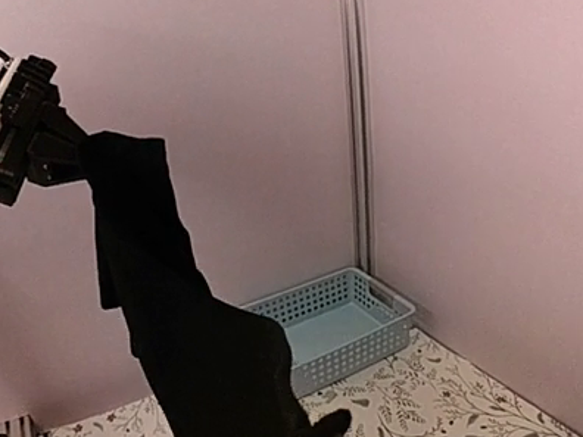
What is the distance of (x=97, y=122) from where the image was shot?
0.709 m

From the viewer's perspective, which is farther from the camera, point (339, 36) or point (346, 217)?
point (346, 217)

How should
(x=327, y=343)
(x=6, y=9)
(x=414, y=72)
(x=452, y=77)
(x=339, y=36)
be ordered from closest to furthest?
(x=6, y=9) → (x=452, y=77) → (x=414, y=72) → (x=339, y=36) → (x=327, y=343)

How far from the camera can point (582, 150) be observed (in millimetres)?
543

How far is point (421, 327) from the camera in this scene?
0.944 meters

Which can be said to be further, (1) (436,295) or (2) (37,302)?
(1) (436,295)

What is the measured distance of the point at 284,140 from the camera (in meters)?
0.878

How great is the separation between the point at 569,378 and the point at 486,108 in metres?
0.420

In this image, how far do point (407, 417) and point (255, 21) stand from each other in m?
0.685

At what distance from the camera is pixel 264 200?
899 millimetres

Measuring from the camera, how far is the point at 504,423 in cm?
69.6

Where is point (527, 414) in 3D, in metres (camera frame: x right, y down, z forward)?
(0.375, 0.318, 0.703)

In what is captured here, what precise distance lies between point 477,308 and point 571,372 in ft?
0.661

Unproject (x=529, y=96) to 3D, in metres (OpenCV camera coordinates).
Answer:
(0.310, -0.158, 0.592)

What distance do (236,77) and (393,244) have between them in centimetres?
43.3

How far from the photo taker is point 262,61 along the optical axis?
31.77 inches

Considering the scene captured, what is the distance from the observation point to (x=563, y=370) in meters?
0.649

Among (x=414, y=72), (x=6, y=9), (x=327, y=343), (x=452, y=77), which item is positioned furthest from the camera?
(x=327, y=343)

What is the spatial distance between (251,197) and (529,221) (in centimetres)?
46.9

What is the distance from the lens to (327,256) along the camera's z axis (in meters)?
1.014

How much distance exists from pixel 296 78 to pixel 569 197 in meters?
0.491

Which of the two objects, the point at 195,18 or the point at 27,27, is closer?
the point at 27,27

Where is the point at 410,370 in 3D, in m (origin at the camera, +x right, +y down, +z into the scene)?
(0.208, 0.270, 0.849)
